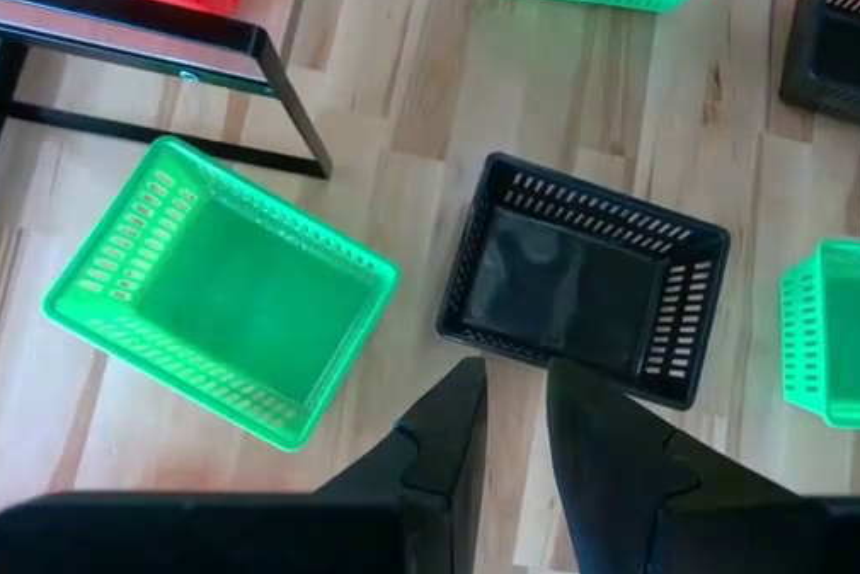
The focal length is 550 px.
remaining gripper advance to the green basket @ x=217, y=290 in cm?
22.6 cm
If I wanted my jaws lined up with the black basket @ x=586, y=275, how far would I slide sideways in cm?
6.4 cm right
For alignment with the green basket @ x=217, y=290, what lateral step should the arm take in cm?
17.3 cm left
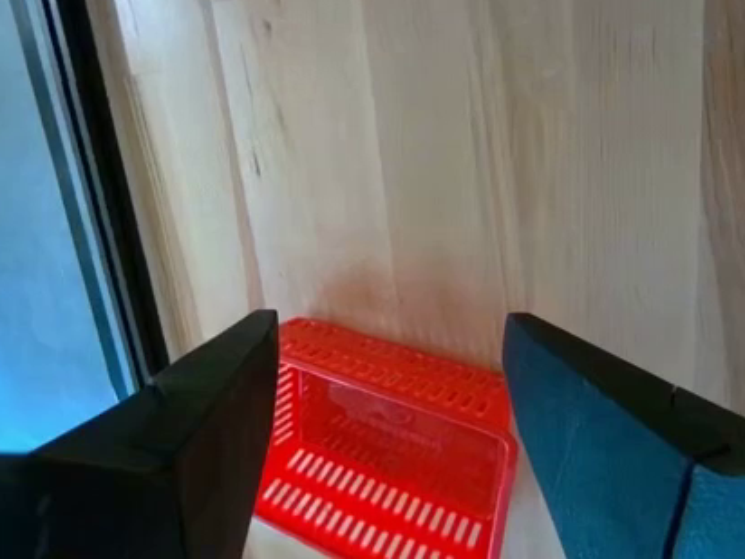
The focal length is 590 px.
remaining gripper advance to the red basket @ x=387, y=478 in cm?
17.6 cm
